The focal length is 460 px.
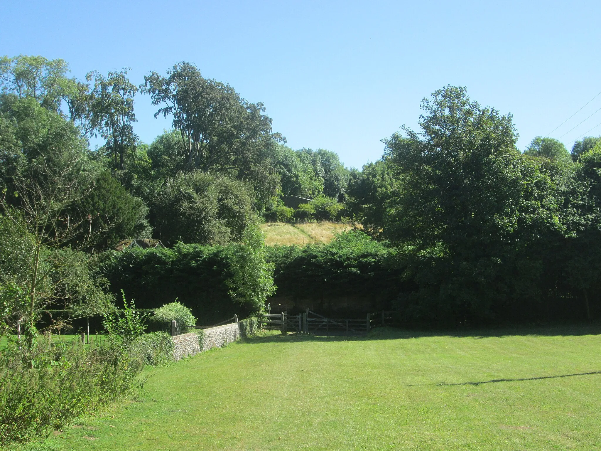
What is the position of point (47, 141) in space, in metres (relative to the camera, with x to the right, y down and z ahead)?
(-24.11, -7.94, 43.34)

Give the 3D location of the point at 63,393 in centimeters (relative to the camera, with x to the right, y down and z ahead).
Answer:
(-412, 292, 794)

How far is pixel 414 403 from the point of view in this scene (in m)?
9.16

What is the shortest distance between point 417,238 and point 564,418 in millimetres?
20909

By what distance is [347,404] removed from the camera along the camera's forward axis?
927 cm

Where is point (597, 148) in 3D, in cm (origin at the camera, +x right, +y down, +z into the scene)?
(1881, -487, 2881)

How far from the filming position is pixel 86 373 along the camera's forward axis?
8945 millimetres

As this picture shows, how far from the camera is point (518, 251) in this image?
1011 inches

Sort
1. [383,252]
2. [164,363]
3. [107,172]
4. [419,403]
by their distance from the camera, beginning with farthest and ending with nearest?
[107,172] → [383,252] → [164,363] → [419,403]

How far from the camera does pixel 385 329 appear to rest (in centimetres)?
2703

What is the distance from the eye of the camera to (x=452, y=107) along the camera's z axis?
2761 centimetres

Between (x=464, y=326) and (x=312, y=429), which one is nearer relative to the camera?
(x=312, y=429)

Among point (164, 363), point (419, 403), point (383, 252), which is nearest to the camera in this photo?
point (419, 403)

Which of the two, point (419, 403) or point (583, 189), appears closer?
point (419, 403)

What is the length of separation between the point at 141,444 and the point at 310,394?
4267 millimetres

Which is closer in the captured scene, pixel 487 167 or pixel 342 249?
pixel 487 167

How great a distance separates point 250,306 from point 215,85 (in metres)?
30.9

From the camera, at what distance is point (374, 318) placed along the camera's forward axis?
29.6 metres

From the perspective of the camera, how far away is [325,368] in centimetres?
1394

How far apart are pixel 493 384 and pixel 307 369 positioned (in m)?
5.40

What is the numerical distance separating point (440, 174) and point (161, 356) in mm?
18540

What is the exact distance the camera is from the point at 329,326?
28.8 m

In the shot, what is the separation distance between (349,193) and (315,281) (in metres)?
26.4
